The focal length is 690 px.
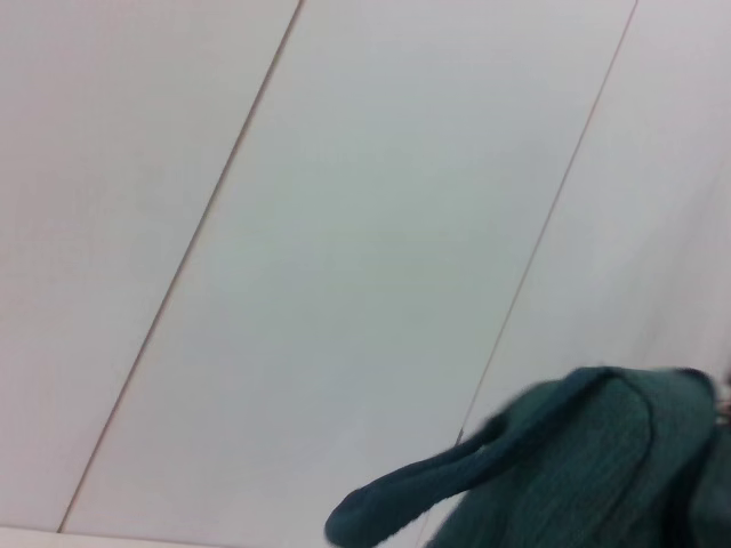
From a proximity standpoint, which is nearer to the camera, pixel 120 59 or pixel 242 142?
pixel 120 59

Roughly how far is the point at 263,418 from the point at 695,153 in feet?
2.392

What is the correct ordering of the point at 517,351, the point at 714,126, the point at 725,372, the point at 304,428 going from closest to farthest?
the point at 304,428, the point at 517,351, the point at 714,126, the point at 725,372

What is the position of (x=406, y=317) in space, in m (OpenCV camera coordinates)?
(0.043, 0.037, 0.630)

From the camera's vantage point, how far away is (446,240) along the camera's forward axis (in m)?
0.643

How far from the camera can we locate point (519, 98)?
67.1cm

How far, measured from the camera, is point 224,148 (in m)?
0.464

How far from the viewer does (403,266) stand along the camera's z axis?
0.613 meters

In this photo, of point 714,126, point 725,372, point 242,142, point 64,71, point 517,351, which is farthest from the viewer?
point 725,372

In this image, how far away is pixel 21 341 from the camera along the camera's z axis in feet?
1.331

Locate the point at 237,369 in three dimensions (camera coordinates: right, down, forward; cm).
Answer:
(-9.0, 6.8, 51.5)

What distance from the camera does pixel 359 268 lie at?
576mm

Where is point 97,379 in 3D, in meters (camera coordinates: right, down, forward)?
(-0.165, 0.065, 0.443)

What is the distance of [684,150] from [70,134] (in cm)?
80.5

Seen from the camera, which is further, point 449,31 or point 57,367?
point 449,31

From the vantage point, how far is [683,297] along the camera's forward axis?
1.036m

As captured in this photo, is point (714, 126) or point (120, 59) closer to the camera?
point (120, 59)

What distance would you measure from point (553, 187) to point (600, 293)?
19.0 centimetres

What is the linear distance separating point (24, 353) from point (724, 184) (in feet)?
3.256

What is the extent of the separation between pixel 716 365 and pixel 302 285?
0.937m

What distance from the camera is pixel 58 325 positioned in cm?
41.8

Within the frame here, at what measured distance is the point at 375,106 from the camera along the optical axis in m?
0.549

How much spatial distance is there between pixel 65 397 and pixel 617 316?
70.2 centimetres
